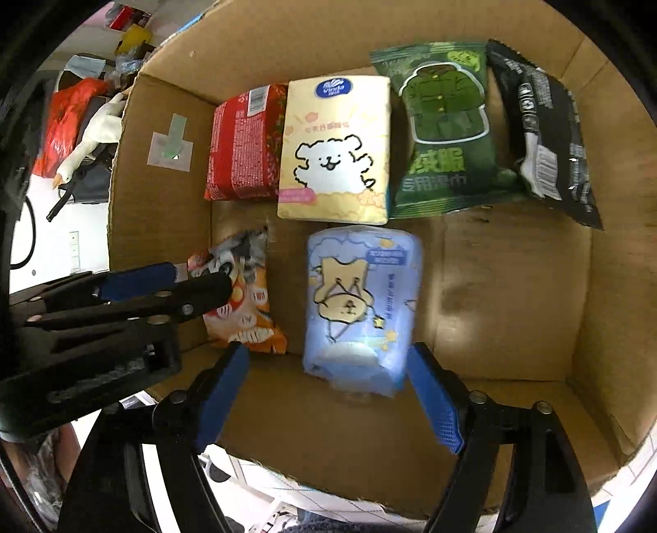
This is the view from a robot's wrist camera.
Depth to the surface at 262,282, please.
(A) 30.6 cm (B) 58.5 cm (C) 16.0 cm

C

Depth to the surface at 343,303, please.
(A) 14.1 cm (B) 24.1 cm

A

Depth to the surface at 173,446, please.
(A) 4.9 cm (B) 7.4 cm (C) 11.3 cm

A

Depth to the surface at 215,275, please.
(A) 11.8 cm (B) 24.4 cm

A

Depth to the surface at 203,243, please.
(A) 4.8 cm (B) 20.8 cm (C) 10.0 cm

B

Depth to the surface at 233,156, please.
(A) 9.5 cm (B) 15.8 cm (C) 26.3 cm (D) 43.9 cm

B

